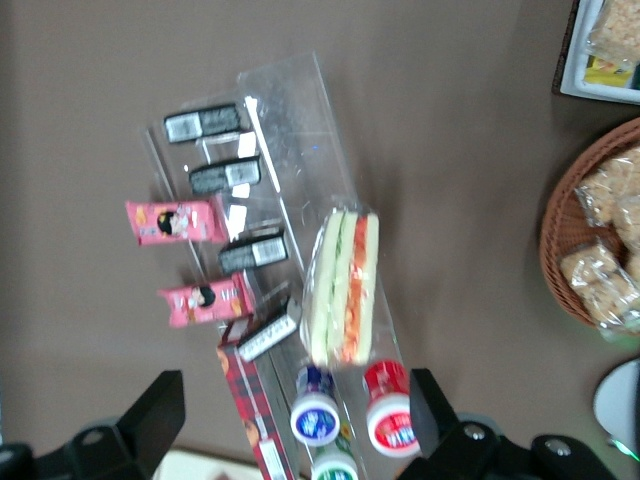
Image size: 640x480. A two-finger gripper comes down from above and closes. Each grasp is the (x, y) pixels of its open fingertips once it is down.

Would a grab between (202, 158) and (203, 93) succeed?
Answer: Yes

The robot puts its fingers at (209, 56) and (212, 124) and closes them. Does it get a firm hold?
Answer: No

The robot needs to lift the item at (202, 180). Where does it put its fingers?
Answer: [[216, 103], [244, 187]]

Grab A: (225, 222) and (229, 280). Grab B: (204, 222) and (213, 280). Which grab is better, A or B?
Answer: A

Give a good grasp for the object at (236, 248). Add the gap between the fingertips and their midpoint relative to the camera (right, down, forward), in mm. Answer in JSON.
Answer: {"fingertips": [[252, 224], [265, 268]], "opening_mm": 53, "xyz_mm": [-73, 7, 431]}

